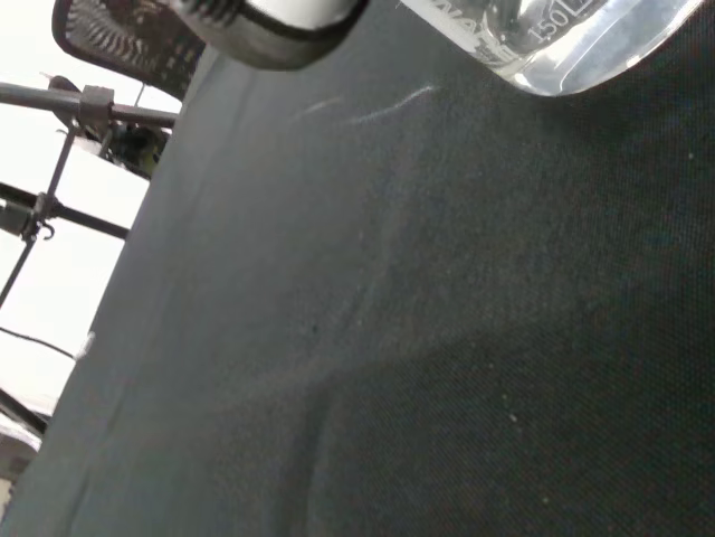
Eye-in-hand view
- Between pixel column 512, row 59 and pixel column 400, row 106, what's closest to the camera?
- pixel column 512, row 59
- What's the depth to pixel column 393, row 317 (mm)?
- roughly 173 mm
- Now determine: pixel column 473, row 262 or pixel column 441, row 100, which is farther from the camera?
- pixel column 441, row 100
- How far off is pixel column 265, row 115 from whoever took this picture (mm)?
- roughly 384 mm
- Say the depth of pixel column 463, row 243. In mm, please.
- roughly 161 mm
- So how far is pixel column 463, row 243 from pixel column 441, row 100 (mm)?
- roughly 61 mm
